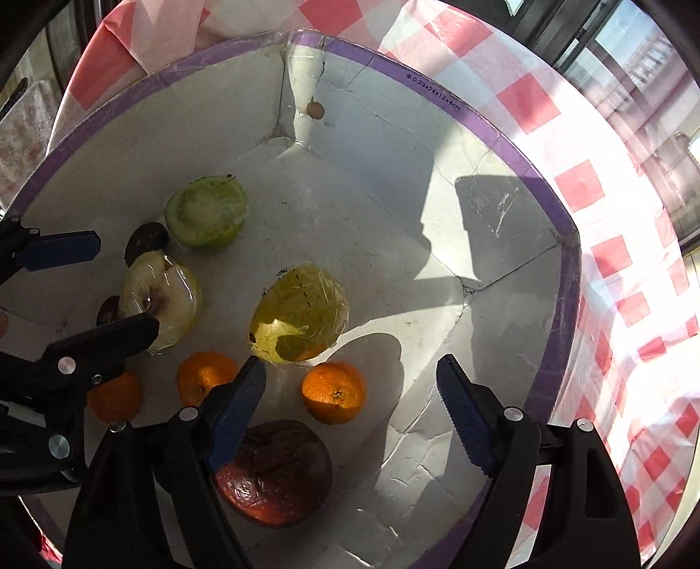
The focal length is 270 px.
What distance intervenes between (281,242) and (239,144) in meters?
0.11

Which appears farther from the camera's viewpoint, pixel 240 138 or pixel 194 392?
pixel 240 138

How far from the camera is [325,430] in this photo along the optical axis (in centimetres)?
16.4

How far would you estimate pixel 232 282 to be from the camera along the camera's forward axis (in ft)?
0.59

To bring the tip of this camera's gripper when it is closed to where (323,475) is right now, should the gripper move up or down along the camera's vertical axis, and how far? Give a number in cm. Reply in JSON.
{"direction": "down", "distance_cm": 6.1}

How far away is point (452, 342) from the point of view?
0.608 ft

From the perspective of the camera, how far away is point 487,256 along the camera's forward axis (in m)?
0.17

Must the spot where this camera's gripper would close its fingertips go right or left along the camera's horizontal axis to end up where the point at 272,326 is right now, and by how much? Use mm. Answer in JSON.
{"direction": "left", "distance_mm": 40}

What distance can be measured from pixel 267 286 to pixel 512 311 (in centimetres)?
16.2

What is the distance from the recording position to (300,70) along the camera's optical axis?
0.16m

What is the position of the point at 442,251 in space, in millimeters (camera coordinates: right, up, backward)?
(73, 32, -208)

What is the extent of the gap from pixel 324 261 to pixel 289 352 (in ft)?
0.29

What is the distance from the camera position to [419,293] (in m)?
0.21

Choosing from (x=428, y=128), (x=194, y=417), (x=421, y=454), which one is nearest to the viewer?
(x=194, y=417)

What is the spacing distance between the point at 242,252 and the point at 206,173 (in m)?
0.09

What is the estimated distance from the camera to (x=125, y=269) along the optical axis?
16.3 centimetres

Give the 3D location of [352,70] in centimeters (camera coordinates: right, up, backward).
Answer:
(0.1, 15.6, -14.3)

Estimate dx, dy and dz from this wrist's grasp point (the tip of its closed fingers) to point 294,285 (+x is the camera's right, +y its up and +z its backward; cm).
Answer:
(-2.9, 3.9, -0.1)

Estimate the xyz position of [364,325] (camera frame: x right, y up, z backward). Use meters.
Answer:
(0.009, -0.024, -0.191)

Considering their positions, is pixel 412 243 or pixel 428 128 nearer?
pixel 428 128

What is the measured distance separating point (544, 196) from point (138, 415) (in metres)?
0.30

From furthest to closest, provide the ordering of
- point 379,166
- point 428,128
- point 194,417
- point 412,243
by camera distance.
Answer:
point 412,243
point 379,166
point 428,128
point 194,417

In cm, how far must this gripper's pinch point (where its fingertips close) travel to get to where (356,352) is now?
5.6

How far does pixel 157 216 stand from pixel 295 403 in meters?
0.19

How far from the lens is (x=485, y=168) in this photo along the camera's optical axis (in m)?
0.14

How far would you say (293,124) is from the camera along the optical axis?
21.6 centimetres

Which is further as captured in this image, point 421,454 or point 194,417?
point 421,454
